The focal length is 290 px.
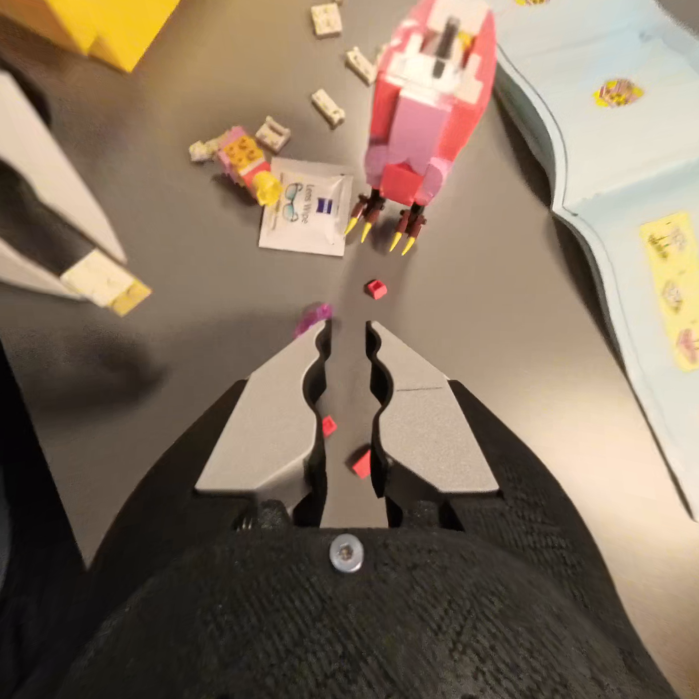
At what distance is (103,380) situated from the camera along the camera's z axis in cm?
16.3

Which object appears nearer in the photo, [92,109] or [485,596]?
[485,596]

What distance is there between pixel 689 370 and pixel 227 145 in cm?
29.2

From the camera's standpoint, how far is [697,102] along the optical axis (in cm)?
17.3

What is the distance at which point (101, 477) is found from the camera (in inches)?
6.22

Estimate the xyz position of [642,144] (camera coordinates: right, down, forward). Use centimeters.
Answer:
(17.3, -12.1, 17.3)

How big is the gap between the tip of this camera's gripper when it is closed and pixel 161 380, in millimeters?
110

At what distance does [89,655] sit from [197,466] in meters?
0.03

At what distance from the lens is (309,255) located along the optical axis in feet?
0.57

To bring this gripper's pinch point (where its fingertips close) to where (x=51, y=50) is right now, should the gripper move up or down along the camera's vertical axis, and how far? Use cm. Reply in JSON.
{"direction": "up", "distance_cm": 17.1}

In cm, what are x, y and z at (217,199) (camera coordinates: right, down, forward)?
(-7.9, -9.0, 17.6)

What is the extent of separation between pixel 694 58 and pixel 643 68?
3.3 centimetres

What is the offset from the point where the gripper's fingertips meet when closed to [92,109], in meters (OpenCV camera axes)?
(-0.156, -0.133, 0.026)

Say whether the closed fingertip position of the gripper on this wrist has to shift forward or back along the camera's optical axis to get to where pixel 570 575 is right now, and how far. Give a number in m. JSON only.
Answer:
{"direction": "back", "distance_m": 0.103}

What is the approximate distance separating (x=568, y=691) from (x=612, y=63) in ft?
0.95

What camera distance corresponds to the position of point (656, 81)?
0.17m

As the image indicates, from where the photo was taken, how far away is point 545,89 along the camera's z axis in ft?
0.56

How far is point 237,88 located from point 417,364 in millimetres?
209

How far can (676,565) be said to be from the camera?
0.524 feet

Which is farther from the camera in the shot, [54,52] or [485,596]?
[54,52]

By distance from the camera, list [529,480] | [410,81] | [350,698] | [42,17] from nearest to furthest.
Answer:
1. [350,698]
2. [529,480]
3. [410,81]
4. [42,17]

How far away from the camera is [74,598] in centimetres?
22.3

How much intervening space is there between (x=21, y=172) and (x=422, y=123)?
0.14m

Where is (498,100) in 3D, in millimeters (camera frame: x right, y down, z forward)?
(95, -159, 188)

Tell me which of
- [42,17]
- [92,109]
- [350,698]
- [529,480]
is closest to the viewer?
[350,698]

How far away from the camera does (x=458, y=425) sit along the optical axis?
0.259ft

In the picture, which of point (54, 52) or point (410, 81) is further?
point (54, 52)
